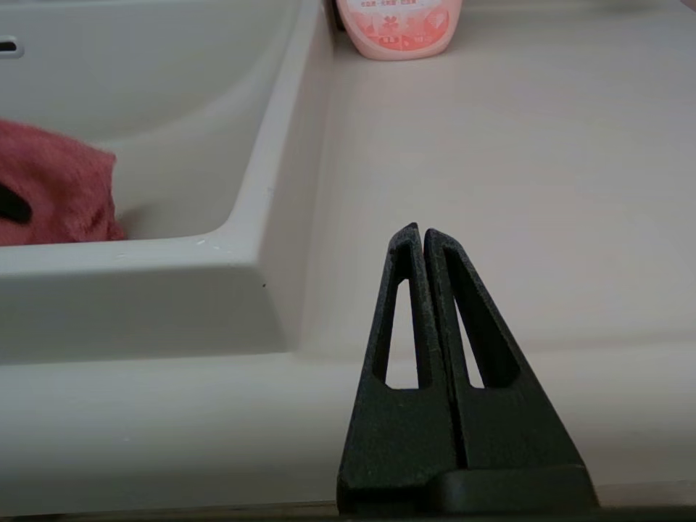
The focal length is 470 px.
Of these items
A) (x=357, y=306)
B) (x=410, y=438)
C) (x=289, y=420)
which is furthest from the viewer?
(x=357, y=306)

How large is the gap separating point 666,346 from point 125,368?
229 millimetres

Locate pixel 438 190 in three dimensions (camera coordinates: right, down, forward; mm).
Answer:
(55, -43, 280)

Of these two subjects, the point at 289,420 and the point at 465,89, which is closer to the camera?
the point at 289,420

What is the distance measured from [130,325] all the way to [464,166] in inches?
8.20

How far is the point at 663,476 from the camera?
0.186 meters

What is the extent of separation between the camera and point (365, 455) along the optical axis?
69 mm

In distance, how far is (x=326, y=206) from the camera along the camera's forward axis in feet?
0.920

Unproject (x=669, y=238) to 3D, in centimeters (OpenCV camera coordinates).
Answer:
(17.2, -1.2, 23.3)

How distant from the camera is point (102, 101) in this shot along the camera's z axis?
1.450 ft

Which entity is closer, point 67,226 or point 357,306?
point 357,306

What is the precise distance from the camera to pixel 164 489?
0.201m

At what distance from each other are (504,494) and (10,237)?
27.3cm

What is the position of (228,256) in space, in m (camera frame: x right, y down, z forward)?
(-0.043, -0.002, 0.175)

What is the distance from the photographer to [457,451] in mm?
69

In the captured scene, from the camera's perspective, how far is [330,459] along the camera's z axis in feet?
0.608

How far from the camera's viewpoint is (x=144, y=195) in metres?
0.388

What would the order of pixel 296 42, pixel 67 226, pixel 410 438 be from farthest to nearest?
pixel 296 42 > pixel 67 226 > pixel 410 438

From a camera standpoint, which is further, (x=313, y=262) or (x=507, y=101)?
(x=507, y=101)

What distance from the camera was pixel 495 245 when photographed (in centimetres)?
24.4

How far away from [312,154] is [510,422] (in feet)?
0.798

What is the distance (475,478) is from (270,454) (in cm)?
14.5

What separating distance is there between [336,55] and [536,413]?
1.336 ft
